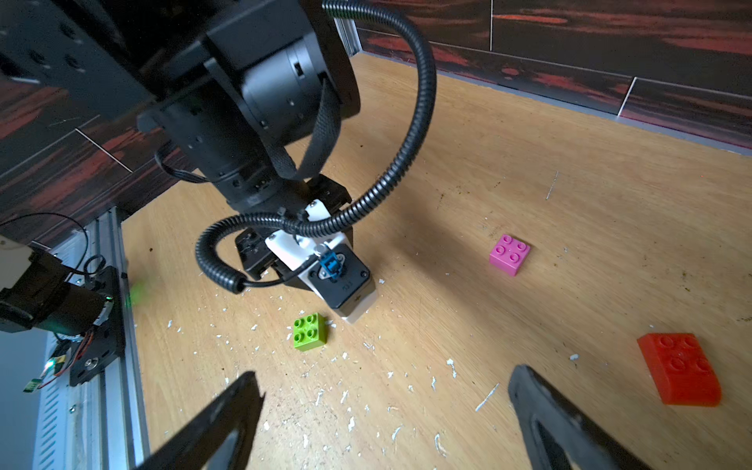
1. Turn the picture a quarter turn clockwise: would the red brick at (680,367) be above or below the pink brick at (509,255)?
Below.
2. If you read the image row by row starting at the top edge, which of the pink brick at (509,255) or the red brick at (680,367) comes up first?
The pink brick.
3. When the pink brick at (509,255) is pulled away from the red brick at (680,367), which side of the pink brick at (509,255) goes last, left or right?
Right.
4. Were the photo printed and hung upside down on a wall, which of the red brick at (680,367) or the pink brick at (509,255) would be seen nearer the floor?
The pink brick.
